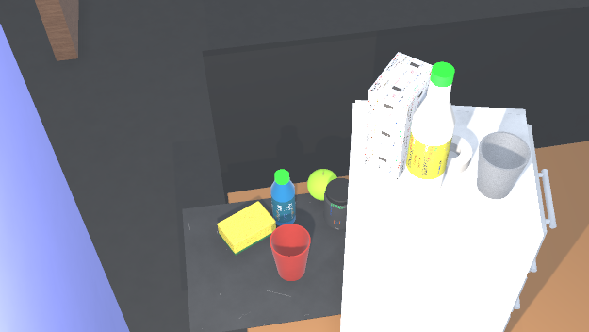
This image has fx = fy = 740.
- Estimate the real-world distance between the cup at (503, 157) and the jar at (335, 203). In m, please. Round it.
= 0.5
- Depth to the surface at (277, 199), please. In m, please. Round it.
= 1.5
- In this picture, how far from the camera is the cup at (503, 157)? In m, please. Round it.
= 1.1
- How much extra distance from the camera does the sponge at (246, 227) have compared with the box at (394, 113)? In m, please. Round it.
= 0.5
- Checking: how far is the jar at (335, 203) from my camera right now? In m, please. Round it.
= 1.5
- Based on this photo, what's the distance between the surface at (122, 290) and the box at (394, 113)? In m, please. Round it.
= 1.7
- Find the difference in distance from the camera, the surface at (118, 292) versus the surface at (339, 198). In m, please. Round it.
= 1.0
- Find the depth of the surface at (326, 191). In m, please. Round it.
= 1.5
